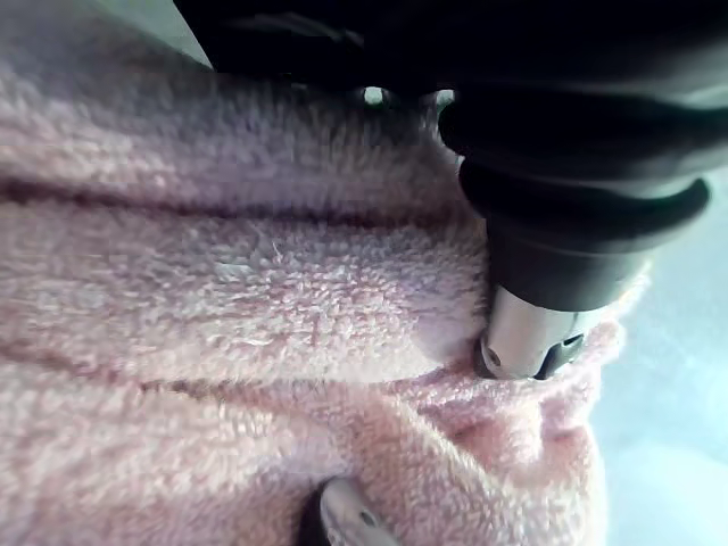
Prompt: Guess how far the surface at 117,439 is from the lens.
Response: 7.0 cm

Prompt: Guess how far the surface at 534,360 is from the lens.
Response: 7.7 cm

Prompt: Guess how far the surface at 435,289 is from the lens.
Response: 6.8 cm

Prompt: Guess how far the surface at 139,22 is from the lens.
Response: 9.6 cm

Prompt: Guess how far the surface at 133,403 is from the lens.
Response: 7.1 cm

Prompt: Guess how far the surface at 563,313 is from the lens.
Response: 6.8 cm

